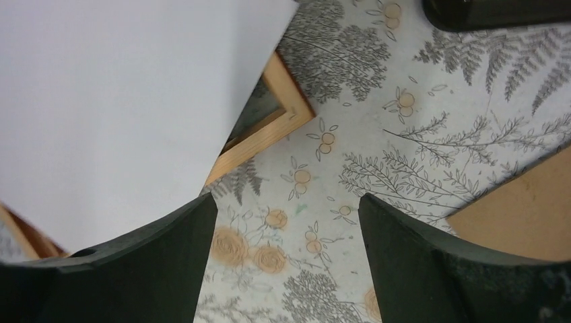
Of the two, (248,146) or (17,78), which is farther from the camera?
(17,78)

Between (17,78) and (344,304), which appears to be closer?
(344,304)

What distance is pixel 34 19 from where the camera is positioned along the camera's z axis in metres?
0.260

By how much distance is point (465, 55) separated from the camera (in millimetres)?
188

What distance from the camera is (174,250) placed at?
9.6 centimetres

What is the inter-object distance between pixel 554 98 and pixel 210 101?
0.238m

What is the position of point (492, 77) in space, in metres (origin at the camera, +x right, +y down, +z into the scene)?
(0.133, -0.057, 0.187)

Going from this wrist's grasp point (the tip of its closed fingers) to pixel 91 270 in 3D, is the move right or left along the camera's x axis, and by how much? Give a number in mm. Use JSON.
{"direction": "left", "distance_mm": 38}

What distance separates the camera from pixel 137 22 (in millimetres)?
237

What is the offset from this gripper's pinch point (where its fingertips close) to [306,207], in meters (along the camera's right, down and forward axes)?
(0.016, 0.017, 0.088)

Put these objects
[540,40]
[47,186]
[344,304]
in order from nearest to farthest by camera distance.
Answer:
[540,40], [344,304], [47,186]

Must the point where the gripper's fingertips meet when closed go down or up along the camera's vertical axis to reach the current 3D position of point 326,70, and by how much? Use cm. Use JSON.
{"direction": "up", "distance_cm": 8.7}

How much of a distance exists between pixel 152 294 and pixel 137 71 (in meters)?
0.221

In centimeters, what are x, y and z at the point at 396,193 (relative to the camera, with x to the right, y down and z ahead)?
(8.1, 2.1, 21.8)

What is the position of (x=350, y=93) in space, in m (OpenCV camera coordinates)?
(0.045, -0.052, 0.210)

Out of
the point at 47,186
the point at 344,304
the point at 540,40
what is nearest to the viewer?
the point at 540,40

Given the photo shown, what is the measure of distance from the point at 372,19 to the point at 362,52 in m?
0.021

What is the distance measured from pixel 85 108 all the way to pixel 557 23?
1.174 feet

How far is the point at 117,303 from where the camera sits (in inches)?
2.55

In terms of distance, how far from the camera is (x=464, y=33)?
186 millimetres

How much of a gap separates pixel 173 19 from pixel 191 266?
0.202 metres

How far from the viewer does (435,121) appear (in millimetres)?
201

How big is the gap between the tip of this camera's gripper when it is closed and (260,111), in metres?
0.102

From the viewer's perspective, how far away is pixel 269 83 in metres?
0.206

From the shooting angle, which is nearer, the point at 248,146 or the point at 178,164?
the point at 248,146

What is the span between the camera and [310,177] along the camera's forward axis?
0.231 metres

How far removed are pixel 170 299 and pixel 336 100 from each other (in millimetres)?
168
